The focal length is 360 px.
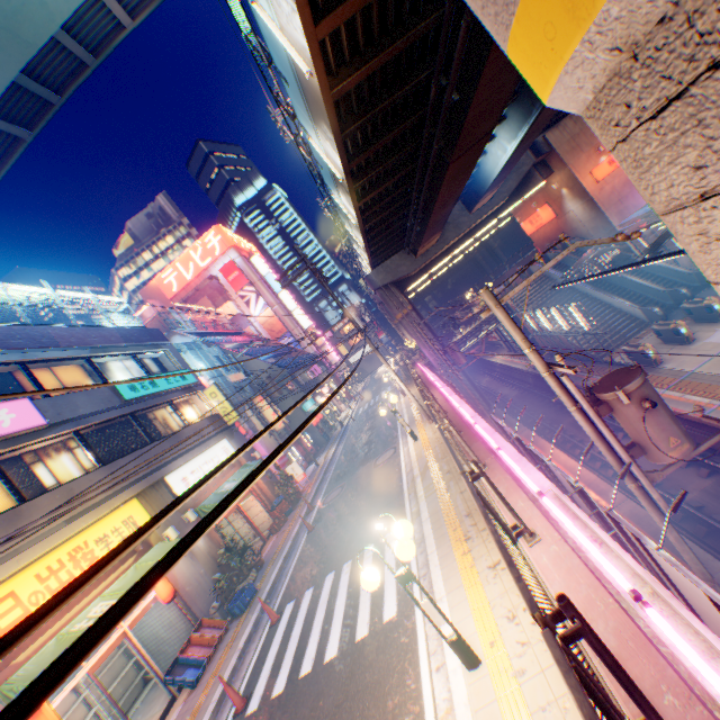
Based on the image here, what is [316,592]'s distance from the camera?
10273 millimetres

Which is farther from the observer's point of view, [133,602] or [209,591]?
[209,591]

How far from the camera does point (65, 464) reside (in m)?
11.9

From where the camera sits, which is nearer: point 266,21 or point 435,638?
point 435,638

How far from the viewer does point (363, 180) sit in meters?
13.2

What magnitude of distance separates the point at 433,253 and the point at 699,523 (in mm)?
22954

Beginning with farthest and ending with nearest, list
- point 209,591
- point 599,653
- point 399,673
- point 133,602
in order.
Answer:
point 209,591, point 399,673, point 599,653, point 133,602

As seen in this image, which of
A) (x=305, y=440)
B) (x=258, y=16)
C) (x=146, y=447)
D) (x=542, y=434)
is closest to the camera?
(x=258, y=16)

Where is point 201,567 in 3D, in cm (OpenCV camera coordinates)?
(-583, 766, 1328)

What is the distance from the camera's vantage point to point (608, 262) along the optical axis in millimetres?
29922

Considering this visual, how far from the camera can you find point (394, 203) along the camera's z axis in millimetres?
18344

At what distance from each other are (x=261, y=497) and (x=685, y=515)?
1819cm

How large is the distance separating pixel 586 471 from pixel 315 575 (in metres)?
12.7

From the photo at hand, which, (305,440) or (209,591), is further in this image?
(305,440)

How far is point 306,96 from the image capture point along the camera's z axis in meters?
9.02

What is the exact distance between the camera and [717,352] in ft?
56.3

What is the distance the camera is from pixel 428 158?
14.3 meters

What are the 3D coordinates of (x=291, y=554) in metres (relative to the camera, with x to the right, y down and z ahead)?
(-2.70, 7.70, 14.28)

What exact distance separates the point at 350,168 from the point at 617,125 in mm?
11476

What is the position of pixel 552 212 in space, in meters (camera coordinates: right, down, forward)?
(17.60, -13.50, 32.84)

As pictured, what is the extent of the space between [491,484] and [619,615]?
69.1 inches

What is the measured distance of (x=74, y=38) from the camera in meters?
17.3

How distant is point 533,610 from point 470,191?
92.7ft
